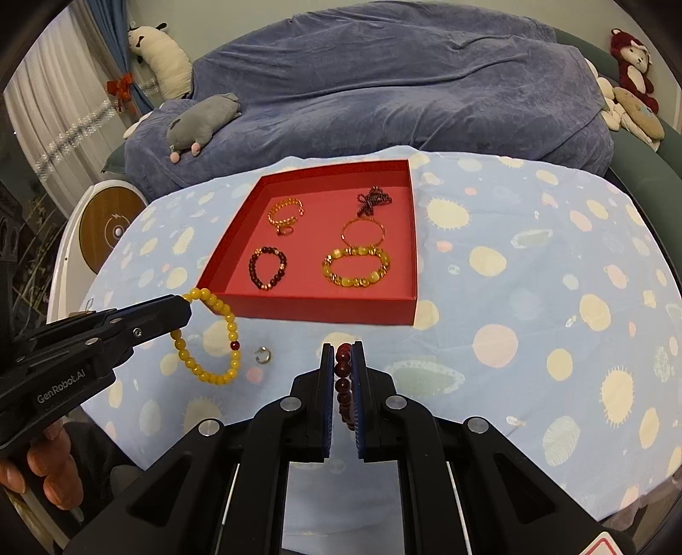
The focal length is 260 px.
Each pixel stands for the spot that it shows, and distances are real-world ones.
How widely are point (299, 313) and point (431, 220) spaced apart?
207 mm

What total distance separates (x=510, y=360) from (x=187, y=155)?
51.66 inches

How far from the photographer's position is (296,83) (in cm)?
100.1

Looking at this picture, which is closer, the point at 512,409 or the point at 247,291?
the point at 512,409

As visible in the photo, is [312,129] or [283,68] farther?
[283,68]

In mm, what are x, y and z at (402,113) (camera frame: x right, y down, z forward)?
(200, -581, 734)

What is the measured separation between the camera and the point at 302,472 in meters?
0.19

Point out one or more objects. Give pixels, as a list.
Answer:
- small hoop earring [263, 355]
- dark red bead bracelet [343, 384]

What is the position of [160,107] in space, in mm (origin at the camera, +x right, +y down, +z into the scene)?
(-1085, -1071, 1014)

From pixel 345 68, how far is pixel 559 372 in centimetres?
132.7

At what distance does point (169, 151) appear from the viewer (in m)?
0.94

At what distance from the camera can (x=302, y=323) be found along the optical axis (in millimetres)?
278

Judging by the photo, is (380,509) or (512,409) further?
(512,409)

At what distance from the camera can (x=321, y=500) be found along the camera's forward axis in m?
0.17

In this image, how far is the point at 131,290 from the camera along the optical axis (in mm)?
391

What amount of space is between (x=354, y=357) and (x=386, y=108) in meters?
0.92

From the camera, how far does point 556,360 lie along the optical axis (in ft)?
0.63

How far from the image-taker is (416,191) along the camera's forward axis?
0.36 m
